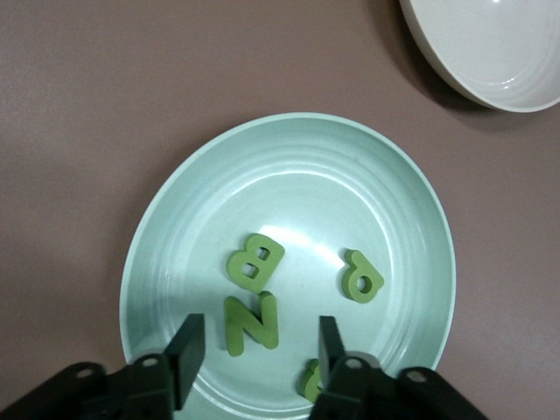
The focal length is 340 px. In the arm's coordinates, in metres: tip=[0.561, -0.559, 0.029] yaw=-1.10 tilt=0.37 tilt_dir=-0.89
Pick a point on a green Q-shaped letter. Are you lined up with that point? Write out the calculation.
Green Q-shaped letter: at (360, 276)
Going straight down, the gripper lands at: (248, 326)
Gap right in the image ≈ 0.073 m
Gap up in the image ≈ 0.021 m
Image right, in the arm's axes = (cos(yaw), sin(yaw)) = (cos(-1.10), sin(-1.10)) = (0.454, -0.891)
Image up, in the arm's axes = (-sin(yaw), cos(yaw)) = (0.891, 0.454)
Move = gap right × image right + gap up × image up = 0.073 × (0.454, -0.891) + 0.021 × (0.891, 0.454) = (0.052, -0.056) m
Goal = tip + move = (0.561, -0.559) + (0.052, -0.056) = (0.613, -0.615) m
Length of the move = √(0.052² + (-0.056)²) = 0.076 m
Lined up (within 0.02 m)? 0.076 ≥ 0.02, so no
